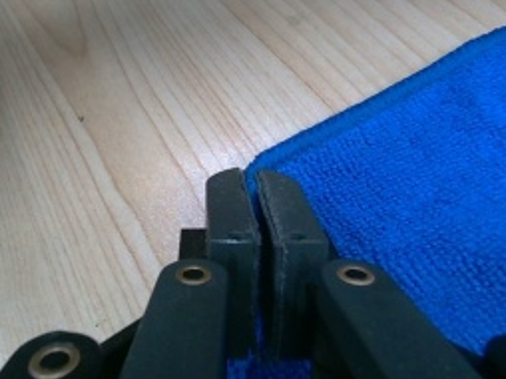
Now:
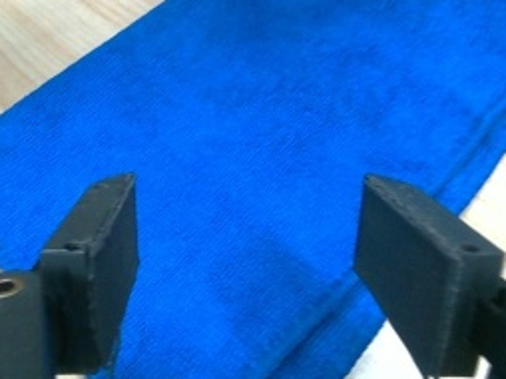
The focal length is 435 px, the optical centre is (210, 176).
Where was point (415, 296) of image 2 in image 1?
on the gripper
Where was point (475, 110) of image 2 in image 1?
out of view
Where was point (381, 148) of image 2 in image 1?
out of view
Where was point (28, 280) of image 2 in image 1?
on the gripper
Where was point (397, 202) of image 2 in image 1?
on the gripper
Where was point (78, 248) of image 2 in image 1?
on the gripper
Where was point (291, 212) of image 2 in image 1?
out of view
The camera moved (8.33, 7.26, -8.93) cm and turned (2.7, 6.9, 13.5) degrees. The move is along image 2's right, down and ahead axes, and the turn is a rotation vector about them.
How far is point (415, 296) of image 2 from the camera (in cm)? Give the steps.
Same point in image 1: it moves with the camera, so can't triangulate
Estimated depth ≈ 7.7 cm
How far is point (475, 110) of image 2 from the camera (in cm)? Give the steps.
Same point in image 1: out of view, so can't triangulate
Estimated depth ≈ 16.4 cm
